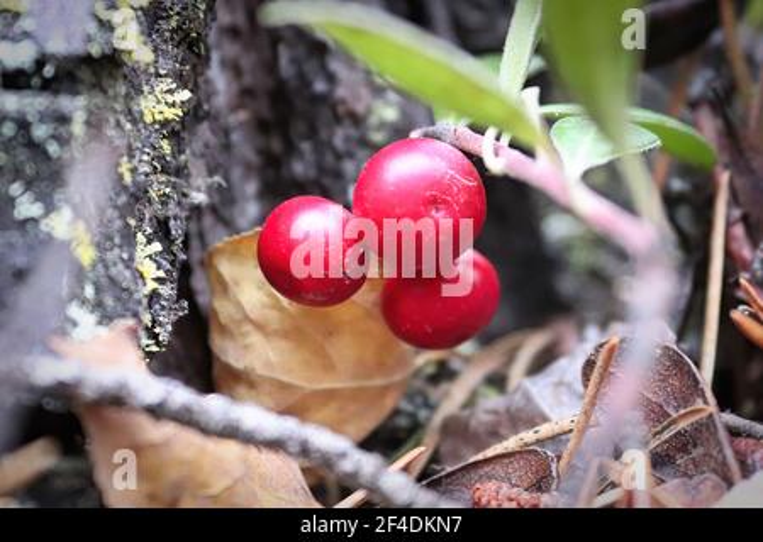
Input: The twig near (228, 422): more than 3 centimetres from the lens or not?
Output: Yes.
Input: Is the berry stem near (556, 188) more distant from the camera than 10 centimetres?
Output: No.
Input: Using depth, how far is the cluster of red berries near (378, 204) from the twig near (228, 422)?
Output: Approx. 1.7 centimetres.
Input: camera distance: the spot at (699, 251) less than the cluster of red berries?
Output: No.
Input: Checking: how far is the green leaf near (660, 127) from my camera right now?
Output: Approx. 9.7 centimetres.
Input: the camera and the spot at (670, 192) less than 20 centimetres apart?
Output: Yes.
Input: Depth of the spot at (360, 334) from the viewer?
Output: Approx. 10.0 centimetres.
